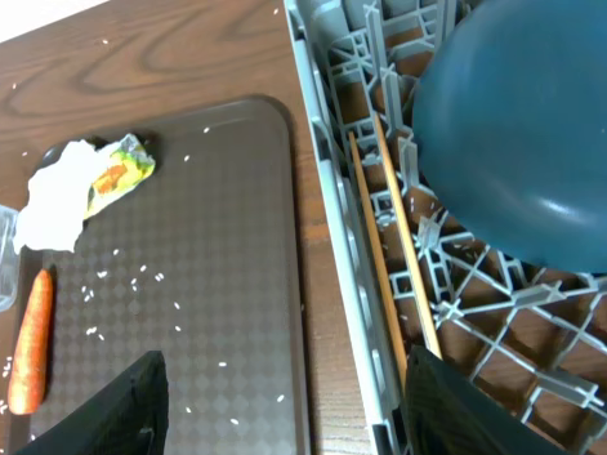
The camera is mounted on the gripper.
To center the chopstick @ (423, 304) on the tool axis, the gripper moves 9.9 cm to the right and 10.5 cm down.
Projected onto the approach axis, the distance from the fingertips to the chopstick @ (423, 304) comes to 18.4 cm.
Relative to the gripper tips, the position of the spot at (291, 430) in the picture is lower.
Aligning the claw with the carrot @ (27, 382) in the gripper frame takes 24.4 cm to the left and 22.1 cm down.
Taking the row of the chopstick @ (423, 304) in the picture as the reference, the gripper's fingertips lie below it.
